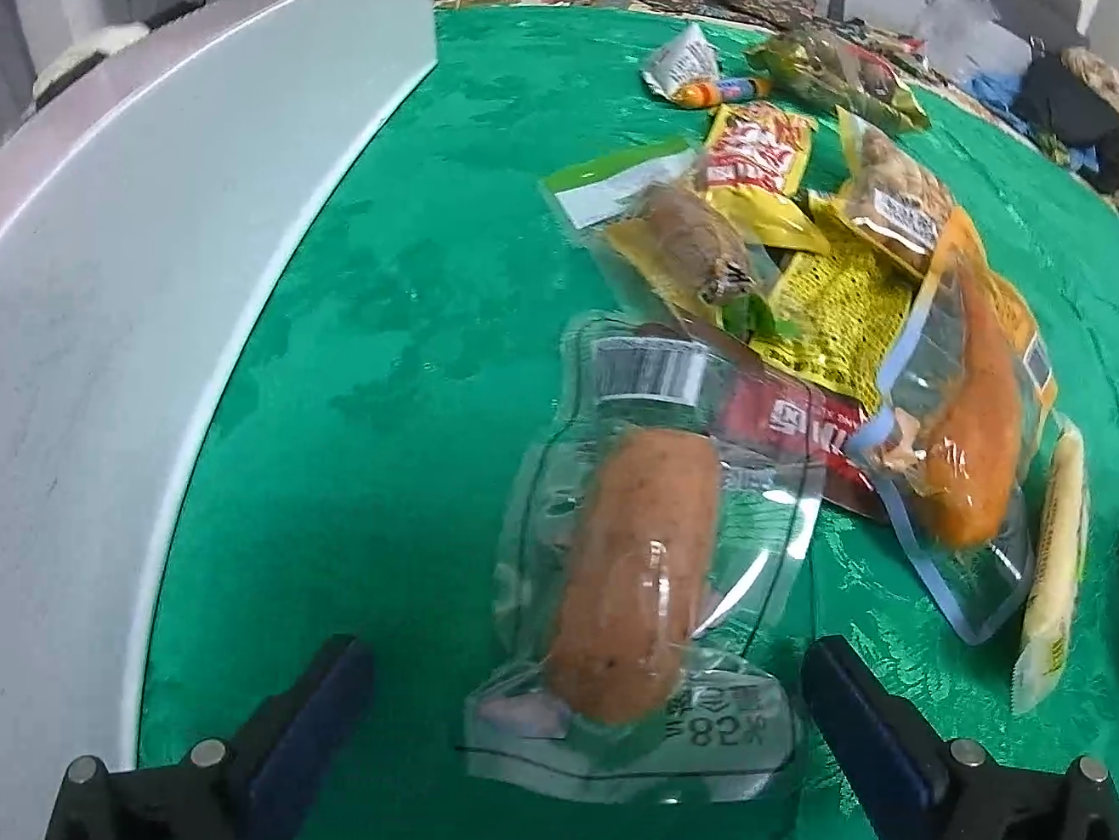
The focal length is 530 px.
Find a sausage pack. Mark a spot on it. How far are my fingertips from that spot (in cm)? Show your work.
Where the fingertips would meet: at (583, 627), depth ≈ 13.1 cm
Sausage pack: at (629, 579), depth ≈ 9.8 cm
Forward = object depth - fingertip depth = 9.8 - 13.1 = -3.3 cm
Right of the fingertips ≈ 0.9 cm
Down from the fingertips ≈ -1.8 cm
Distance = √(forward² + right² + down²) = √((-3.3)² + 0.9² + (-1.8)²) = 3.9 cm
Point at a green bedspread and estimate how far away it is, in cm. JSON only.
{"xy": [425, 289], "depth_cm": 16.1}
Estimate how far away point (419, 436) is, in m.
0.138
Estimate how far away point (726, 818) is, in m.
0.104
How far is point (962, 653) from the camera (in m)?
0.120
